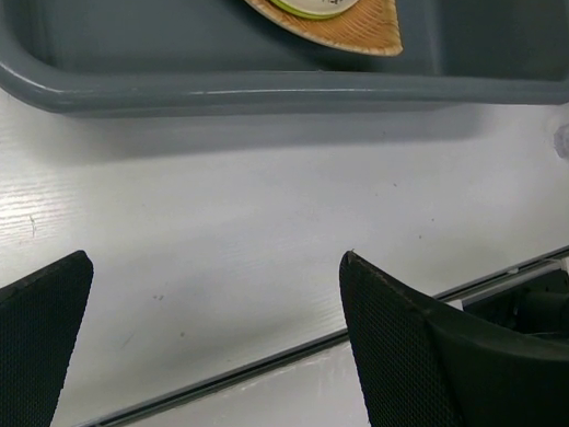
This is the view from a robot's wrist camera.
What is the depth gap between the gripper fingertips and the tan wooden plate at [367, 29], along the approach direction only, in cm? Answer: 33cm
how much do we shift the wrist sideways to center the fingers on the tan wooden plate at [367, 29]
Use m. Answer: 0.14m right
